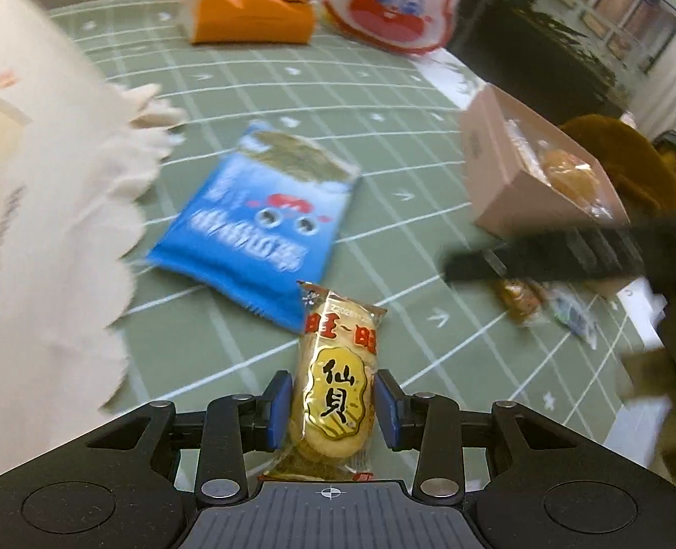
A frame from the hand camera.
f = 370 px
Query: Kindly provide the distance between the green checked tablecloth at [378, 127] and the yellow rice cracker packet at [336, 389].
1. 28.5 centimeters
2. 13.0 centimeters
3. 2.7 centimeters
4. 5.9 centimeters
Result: 1.
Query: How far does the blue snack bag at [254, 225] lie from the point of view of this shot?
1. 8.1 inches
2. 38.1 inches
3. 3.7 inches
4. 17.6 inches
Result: 1.
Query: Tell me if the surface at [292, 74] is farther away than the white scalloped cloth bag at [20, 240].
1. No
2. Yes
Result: 2.
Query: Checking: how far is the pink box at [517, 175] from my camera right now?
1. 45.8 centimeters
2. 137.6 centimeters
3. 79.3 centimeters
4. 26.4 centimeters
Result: 4.
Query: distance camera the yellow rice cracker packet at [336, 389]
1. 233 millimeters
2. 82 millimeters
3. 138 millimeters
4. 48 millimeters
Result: 3.
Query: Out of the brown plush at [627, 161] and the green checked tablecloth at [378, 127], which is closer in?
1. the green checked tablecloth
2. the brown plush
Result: 1.
